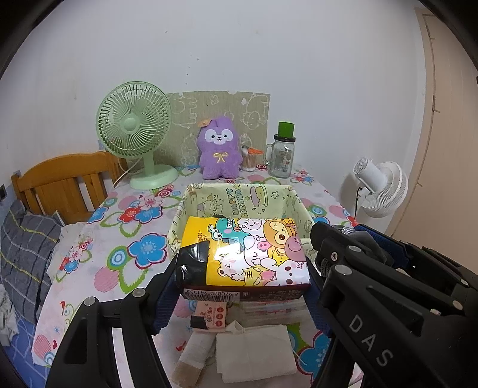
Which way would a fan aimed from the green fan at the purple plush toy push the air, left or right as seen by the camera?
A) left B) right
=> B)
If this photo were mirrored left-to-right, would the purple plush toy appear on the right or left of the green fan?
A) left B) right
=> A)
Moving the green fan and the purple plush toy only sideways so that one eclipses the other as seen from the camera, which gets eclipsed, the green fan or the purple plush toy?
A) the purple plush toy B) the green fan
=> A)
Compared with the yellow cartoon-printed tissue pack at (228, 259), is the purple plush toy the object that calls for a narrower grip from the robot hand?
A) yes B) no
=> B)
Would the yellow cartoon-printed tissue pack take up less room on the table than the purple plush toy?
A) no B) yes
=> B)
